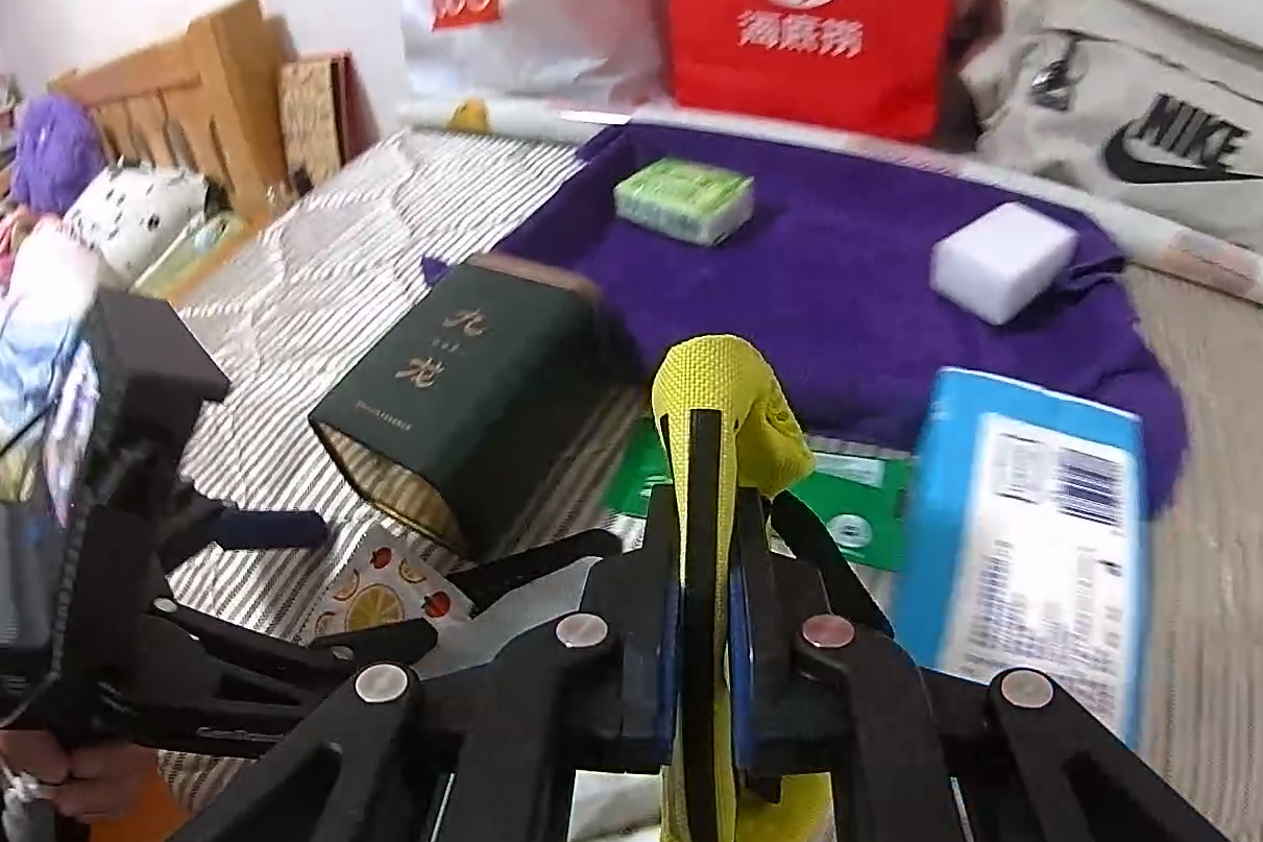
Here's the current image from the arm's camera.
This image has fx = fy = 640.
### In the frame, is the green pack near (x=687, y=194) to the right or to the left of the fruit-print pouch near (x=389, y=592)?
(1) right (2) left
(1)

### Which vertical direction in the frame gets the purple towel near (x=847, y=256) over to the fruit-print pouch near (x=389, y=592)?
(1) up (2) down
(2)

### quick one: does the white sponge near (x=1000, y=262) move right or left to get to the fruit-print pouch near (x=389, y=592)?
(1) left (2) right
(1)

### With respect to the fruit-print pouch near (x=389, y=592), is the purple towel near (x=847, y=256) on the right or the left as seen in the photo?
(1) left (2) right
(2)

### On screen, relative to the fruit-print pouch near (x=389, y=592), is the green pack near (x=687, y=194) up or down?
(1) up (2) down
(1)

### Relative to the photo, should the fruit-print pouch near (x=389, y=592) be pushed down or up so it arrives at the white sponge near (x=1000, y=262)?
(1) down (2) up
(2)

